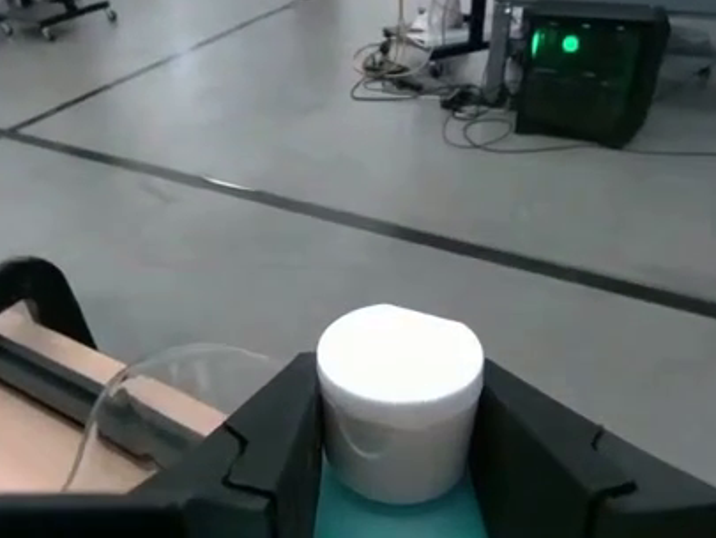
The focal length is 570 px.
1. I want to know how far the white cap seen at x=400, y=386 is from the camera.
0.09 m.
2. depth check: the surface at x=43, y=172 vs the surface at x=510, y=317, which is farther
The surface at x=43, y=172.
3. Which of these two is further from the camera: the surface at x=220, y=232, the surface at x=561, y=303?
The surface at x=220, y=232.
